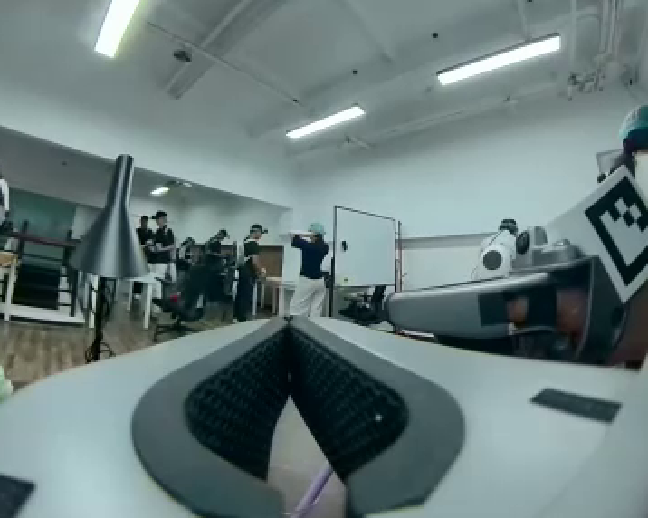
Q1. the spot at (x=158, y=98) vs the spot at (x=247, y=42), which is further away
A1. The spot at (x=158, y=98)

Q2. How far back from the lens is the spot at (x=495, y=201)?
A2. 3.34 m

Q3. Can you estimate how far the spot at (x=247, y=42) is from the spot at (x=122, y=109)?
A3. 1.97 m

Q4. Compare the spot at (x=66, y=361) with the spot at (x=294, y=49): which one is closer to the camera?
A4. The spot at (x=66, y=361)

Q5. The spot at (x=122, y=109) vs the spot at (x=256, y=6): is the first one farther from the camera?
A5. Yep

